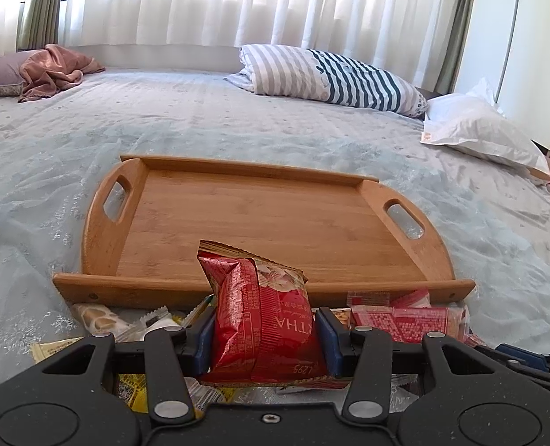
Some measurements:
Who's farther from the camera here, the point at (525,71) or the point at (433,71)?

point at (433,71)

How far is it from the point at (181,146) over to the point at (84,232)? Use millimeters. Digits only.

317

Where along the depth axis is the point at (84,232), counting from the camera? Use millimeters. Digits only.

242

From where this photo was taken, how far away is the point at (181,146)? Use millimeters. Digits only.

529

What margin of depth does the point at (511,8) have over the point at (215,317)? Use millimeters. Digits only.

943

What distance is the point at (549,312) from the camera at? Use millimeters. Digits only.

301

